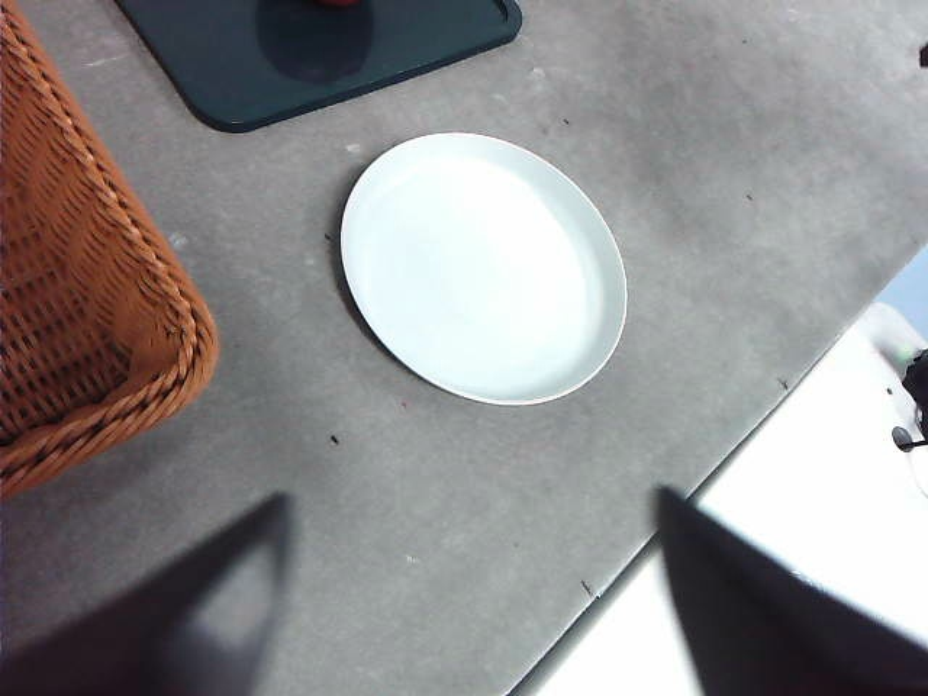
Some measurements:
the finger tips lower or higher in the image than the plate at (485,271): lower
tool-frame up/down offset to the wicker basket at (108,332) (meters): down 0.032
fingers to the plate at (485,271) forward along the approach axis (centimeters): 30.2
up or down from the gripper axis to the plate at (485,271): down
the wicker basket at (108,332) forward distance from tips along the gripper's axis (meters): 0.193
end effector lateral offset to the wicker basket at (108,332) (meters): left 0.176
